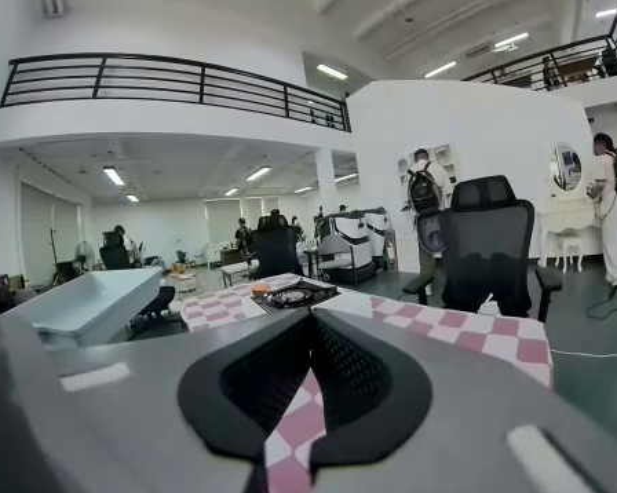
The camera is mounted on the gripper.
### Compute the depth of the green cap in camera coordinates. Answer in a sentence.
I don't see a green cap.

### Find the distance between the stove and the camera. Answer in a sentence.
Measured from the camera, the stove is 2.1 feet away.

